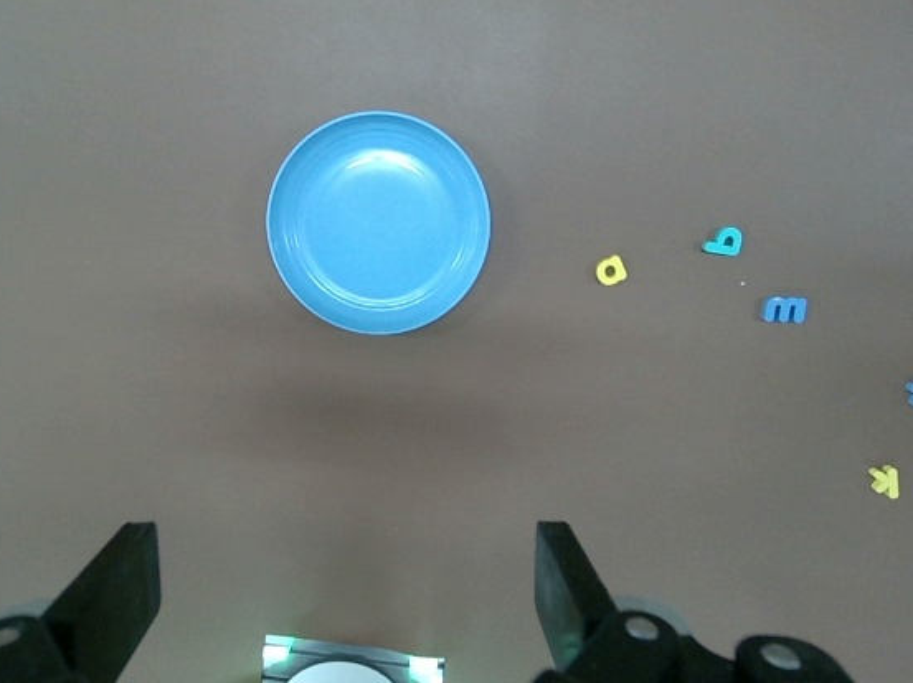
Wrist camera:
[request] Could you tell me the width of the blue plate? Tell me briefly.
[reply] That'd be about 0.197 meters.
